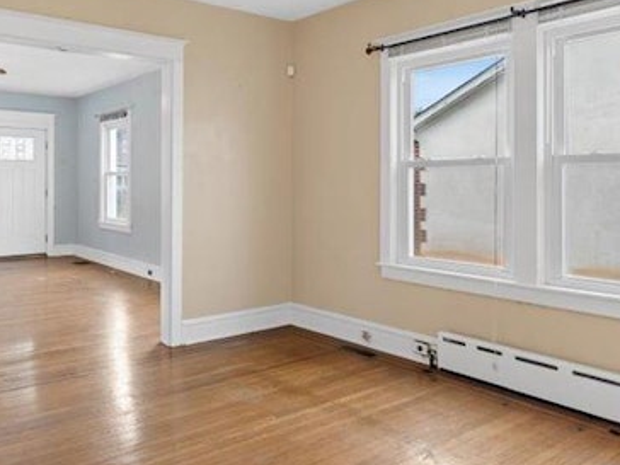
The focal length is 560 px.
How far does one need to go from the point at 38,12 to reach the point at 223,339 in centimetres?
287

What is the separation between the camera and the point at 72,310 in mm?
5465

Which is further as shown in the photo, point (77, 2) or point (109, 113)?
point (109, 113)

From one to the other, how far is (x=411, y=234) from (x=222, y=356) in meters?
1.69

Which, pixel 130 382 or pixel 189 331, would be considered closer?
pixel 130 382

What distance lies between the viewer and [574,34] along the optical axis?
3388mm

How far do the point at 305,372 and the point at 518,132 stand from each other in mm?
2088

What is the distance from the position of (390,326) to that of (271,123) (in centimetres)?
199

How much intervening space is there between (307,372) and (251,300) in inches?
45.4

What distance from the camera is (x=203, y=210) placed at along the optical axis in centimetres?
462

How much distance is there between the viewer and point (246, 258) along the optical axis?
194 inches

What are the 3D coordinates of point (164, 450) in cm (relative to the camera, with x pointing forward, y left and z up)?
(279, 71, -104)

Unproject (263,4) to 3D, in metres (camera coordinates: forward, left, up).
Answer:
(4.52, 0.39, 1.91)

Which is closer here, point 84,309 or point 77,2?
point 77,2

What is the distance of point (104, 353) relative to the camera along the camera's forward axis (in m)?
4.21

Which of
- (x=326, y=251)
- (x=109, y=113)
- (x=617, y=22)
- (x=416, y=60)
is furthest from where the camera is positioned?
(x=109, y=113)

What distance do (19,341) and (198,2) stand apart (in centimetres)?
311

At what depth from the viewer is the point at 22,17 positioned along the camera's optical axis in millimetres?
3410

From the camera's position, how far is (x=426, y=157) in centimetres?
428

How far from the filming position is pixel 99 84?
25.5 ft

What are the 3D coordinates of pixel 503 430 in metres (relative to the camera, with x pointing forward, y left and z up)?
(3.23, -0.98, -1.01)

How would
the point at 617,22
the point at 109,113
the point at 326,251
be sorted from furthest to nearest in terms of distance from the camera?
the point at 109,113 → the point at 326,251 → the point at 617,22

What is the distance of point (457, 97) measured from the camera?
4.05 m
